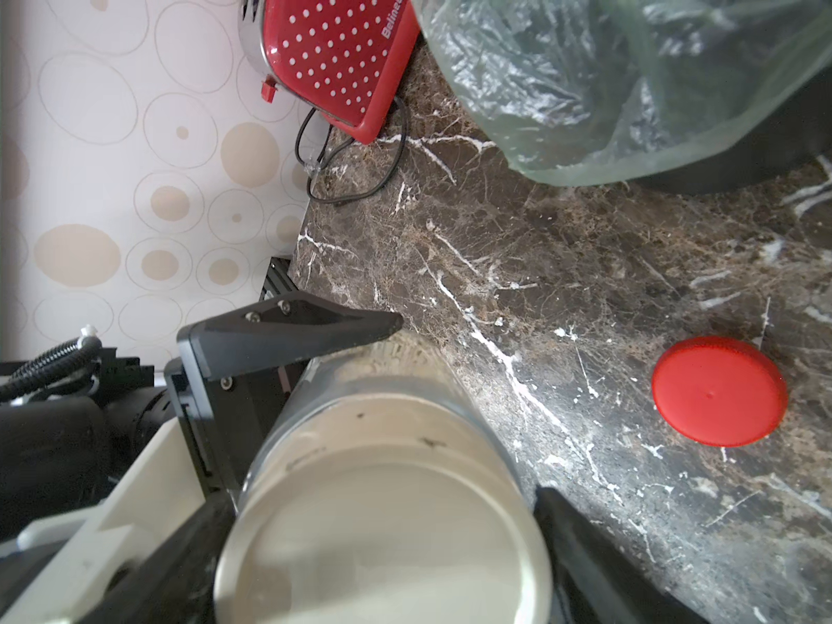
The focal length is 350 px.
sideways offset of the red lid at pixel (720, 391) from fingertips - Right: 22.4 centimeters
remaining fingertip advance to the red lid at pixel (720, 391) - 12.6 centimeters
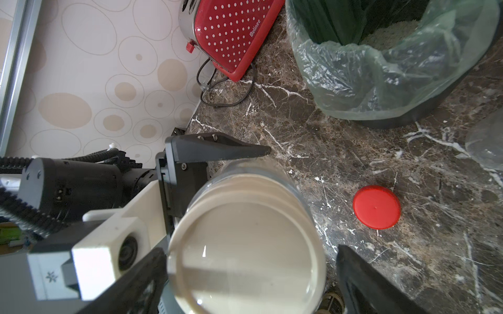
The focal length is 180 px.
sideways offset of the lid at pixel (376, 204) from fingertips - Right: 21.2 centimeters
remaining fingertip advance to the lid at pixel (376, 204) - 17.2 centimeters
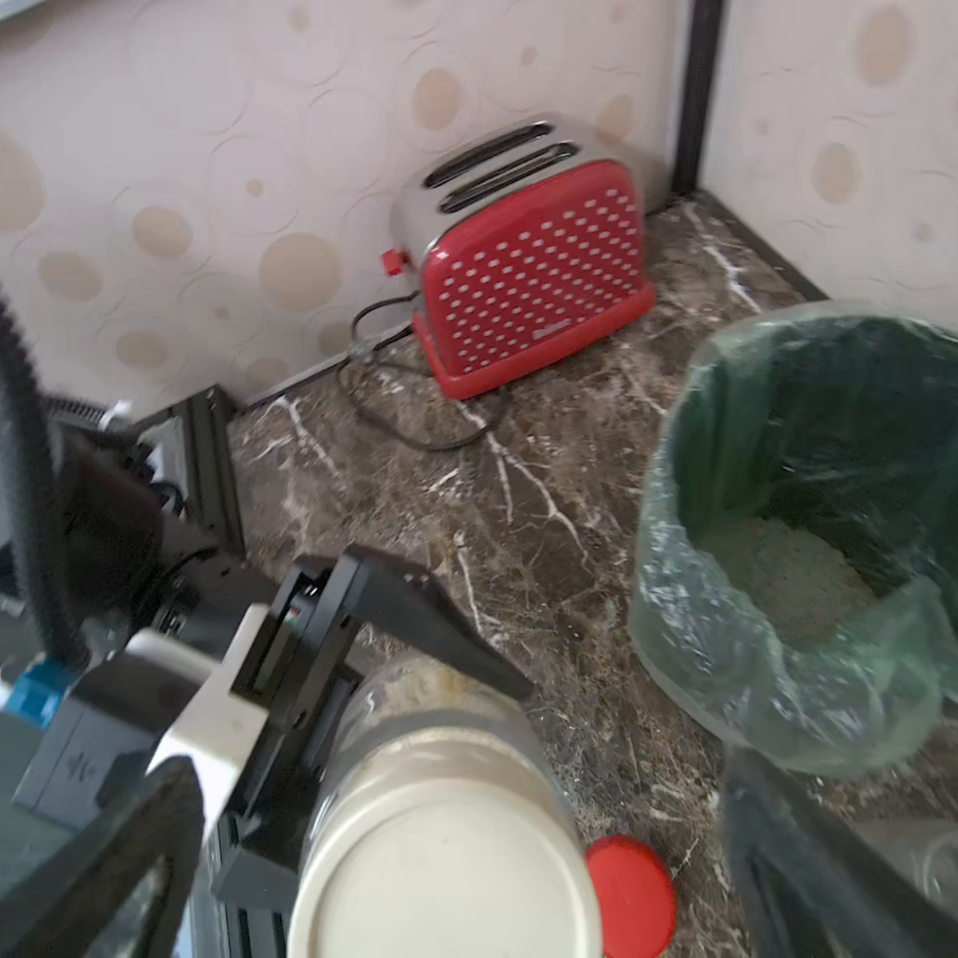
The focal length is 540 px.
sideways offset of the lid at pixel (442, 869) from fingertips - Left: 0.5 centimeters
remaining fingertip advance to the lid at pixel (442, 869) - 2.0 centimeters
